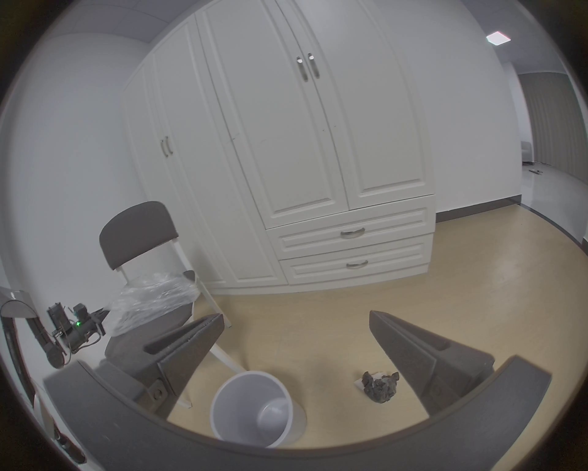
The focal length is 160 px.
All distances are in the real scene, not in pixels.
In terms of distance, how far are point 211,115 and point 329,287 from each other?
1.057m

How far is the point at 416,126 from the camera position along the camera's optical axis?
0.440 metres

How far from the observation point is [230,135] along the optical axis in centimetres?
59.0

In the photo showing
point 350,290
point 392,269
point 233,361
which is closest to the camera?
point 233,361

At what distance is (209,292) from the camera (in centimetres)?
114.2

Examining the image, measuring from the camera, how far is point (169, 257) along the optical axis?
3.677 feet

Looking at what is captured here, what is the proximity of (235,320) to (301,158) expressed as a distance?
3.095 feet

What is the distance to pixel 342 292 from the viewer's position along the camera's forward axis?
83.3cm

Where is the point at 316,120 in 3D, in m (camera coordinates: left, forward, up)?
(-0.084, 0.516, 0.431)

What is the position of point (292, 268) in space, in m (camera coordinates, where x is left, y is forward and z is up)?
(0.008, 0.851, -0.176)

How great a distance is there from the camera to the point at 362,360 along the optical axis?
47.8cm

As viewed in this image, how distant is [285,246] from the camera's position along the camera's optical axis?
0.787 metres

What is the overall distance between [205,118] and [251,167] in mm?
338

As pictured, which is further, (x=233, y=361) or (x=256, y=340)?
(x=256, y=340)

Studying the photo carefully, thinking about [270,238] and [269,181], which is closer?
[269,181]

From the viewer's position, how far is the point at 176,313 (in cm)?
36.4

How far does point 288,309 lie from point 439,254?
98.2 cm

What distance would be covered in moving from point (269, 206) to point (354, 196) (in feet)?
1.215

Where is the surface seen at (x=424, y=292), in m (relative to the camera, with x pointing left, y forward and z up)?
(-0.632, 0.619, -0.277)

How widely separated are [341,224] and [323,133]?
380 mm

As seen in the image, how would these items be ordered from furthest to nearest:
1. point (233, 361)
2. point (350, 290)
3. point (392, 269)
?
1. point (350, 290)
2. point (392, 269)
3. point (233, 361)

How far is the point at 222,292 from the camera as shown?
1.100 m

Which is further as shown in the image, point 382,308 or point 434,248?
point 434,248
